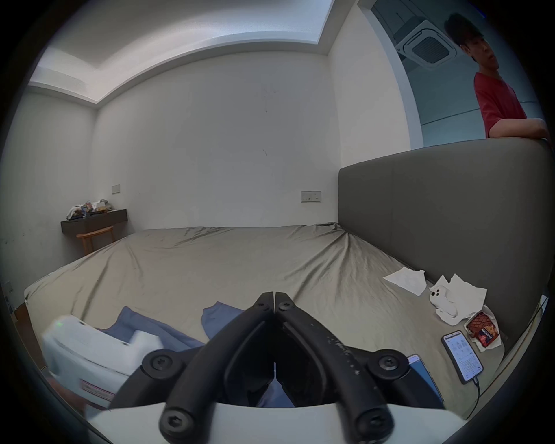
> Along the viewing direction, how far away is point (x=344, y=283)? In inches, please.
Approximately 20.7 in.
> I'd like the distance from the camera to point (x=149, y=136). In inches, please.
Somewhere near 47.6 in.
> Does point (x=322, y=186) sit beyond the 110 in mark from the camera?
no
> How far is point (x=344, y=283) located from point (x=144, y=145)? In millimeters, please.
Around 2060 mm.
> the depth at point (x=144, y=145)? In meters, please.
1.222 m.
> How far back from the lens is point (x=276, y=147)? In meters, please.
1.314 m from the camera.
